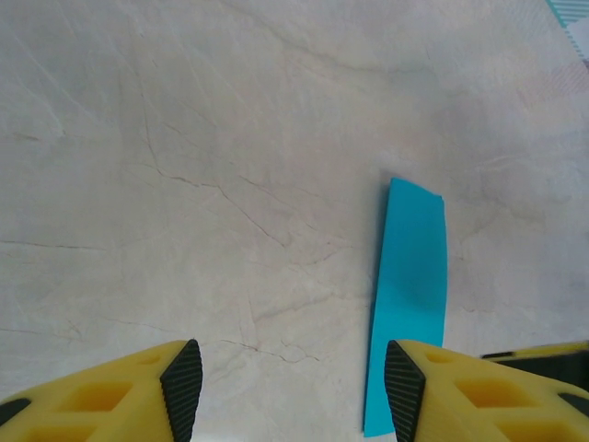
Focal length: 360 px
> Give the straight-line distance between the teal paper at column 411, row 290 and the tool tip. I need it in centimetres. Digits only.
24.0
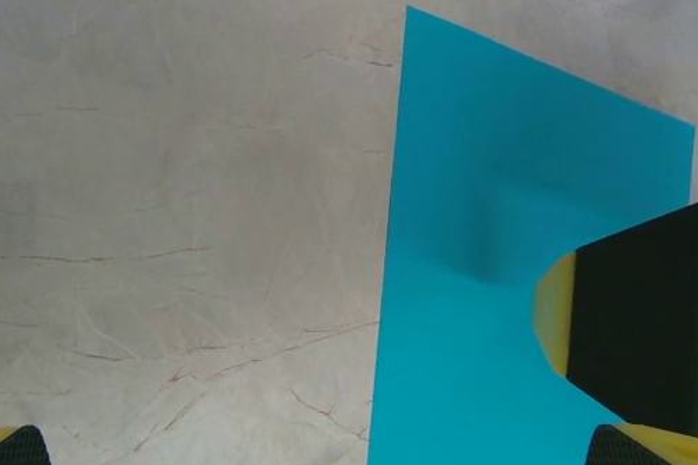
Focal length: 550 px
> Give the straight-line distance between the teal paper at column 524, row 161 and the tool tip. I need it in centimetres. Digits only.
15.7
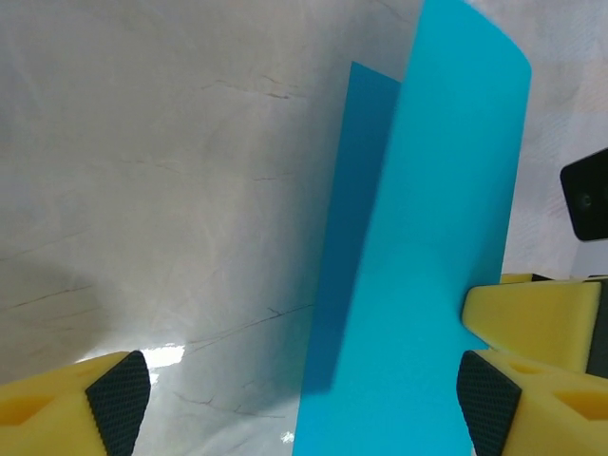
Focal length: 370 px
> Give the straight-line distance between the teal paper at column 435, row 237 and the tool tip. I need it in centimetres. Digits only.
7.4
